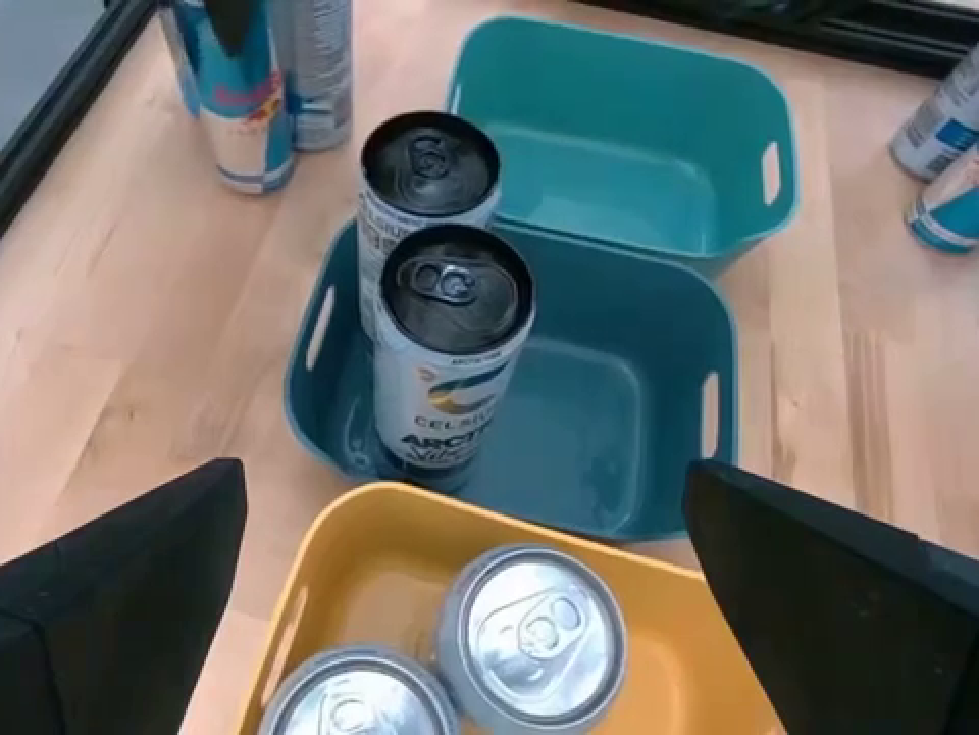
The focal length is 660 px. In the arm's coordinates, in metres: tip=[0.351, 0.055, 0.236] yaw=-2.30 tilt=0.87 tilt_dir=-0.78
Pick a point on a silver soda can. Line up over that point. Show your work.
Silver soda can: pixel (531, 654)
Where the gripper would land: (423, 624)
Gap right in the picture: about 0.033 m
Gap up in the picture: about -0.011 m
Picture right, in the arm's axes = (cos(yaw), sin(yaw)) = (cos(-2.30), sin(-2.30)) = (-0.666, -0.746)
Picture up, in the arm's axes = (-sin(yaw), cos(yaw)) = (0.746, -0.666)
Move = gap right * picture right + gap up * picture up = 0.033 * (-0.666, -0.746) + (-0.011) * (0.746, -0.666) = (-0.030, -0.017) m
Target = tip + move = (0.351, 0.055) + (-0.030, -0.017) = (0.321, 0.038) m
Distance to move = sqrt((-0.030)^2 + (-0.017)^2) = 0.034 m
Already lined up (within 0.02 m)? 0.034 >= 0.02, so no
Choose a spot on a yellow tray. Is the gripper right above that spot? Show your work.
Yellow tray: pixel (392, 542)
Where the gripper would land: (423, 624)
Gap right in the picture: about -0.009 m
Gap up in the picture: about 0.050 m
Picture right, in the arm's axes = (cos(yaw), sin(yaw)) = (cos(-2.30), sin(-2.30)) = (-0.666, -0.746)
Picture up, in the arm's axes = (-sin(yaw), cos(yaw)) = (0.746, -0.666)
Move = gap right * picture right + gap up * picture up = -0.009 * (-0.666, -0.746) + 0.050 * (0.746, -0.666) = (0.043, -0.027) m
Target = tip + move = (0.351, 0.055) + (0.043, -0.027) = (0.394, 0.028) m
Distance to move = sqrt(0.043^2 + (-0.027)^2) = 0.051 m
Lined up (within 0.02 m)? 0.051 >= 0.02, so no
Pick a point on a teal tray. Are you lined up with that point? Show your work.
Teal tray: pixel (596, 439)
Where the gripper would land: (423, 624)
Gap right in the picture: about 0.106 m
Gap up in the picture: about 0.117 m
Picture right, in the arm's axes = (cos(yaw), sin(yaw)) = (cos(-2.30), sin(-2.30)) = (-0.666, -0.746)
Picture up, in the arm's axes = (-sin(yaw), cos(yaw)) = (0.746, -0.666)
Move = gap right * picture right + gap up * picture up = 0.106 * (-0.666, -0.746) + 0.117 * (0.746, -0.666) = (0.017, -0.157) m
Target = tip + move = (0.351, 0.055) + (0.017, -0.157) = (0.368, -0.102) m
Distance to move = sqrt(0.017^2 + (-0.157)^2) = 0.158 m
Lined up (within 0.02 m)? 0.158 >= 0.02, so no
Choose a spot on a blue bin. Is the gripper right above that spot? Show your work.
Blue bin: pixel (637, 125)
Where the gripper would land: (423, 624)
Gap right in the picture: about 0.158 m
Gap up in the picture: about 0.346 m
Picture right, in the arm's axes = (cos(yaw), sin(yaw)) = (cos(-2.30), sin(-2.30)) = (-0.666, -0.746)
Picture up, in the arm's axes = (-sin(yaw), cos(yaw)) = (0.746, -0.666)
Move = gap right * picture right + gap up * picture up = 0.158 * (-0.666, -0.746) + 0.346 * (0.746, -0.666) = (0.153, -0.348) m
Target = tip + move = (0.351, 0.055) + (0.153, -0.348) = (0.504, -0.293) m
Distance to move = sqrt(0.153^2 + (-0.348)^2) = 0.380 m
Lined up (within 0.02 m)? 0.380 >= 0.02, so no
